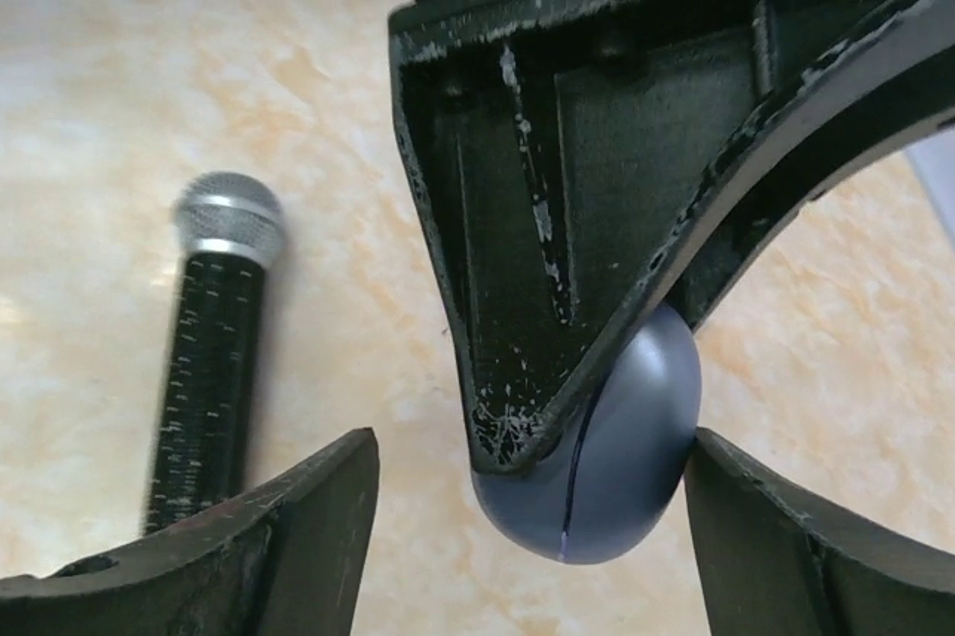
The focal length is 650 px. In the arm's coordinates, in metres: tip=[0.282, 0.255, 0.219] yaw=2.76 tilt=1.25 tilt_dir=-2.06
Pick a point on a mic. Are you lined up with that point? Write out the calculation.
Mic: pixel (226, 217)
Going straight down, the gripper lands at: (531, 445)
Error right in the image ≈ -0.104 m
Error up in the image ≈ 0.134 m
Image right, in the arm's axes = (cos(yaw), sin(yaw)) = (cos(2.76), sin(2.76)) = (-0.928, 0.372)
Image up, in the arm's axes = (-sin(yaw), cos(yaw)) = (-0.372, -0.928)
Move = error right × image right + error up × image up = -0.104 × (-0.928, 0.372) + 0.134 × (-0.372, -0.928) = (0.047, -0.163) m
Target = tip + move = (0.282, 0.255) + (0.047, -0.163) = (0.329, 0.092) m
Length of the move = √(0.047² + (-0.163)²) = 0.170 m
Lined up (within 0.02 m)? 0.170 ≥ 0.02, so no
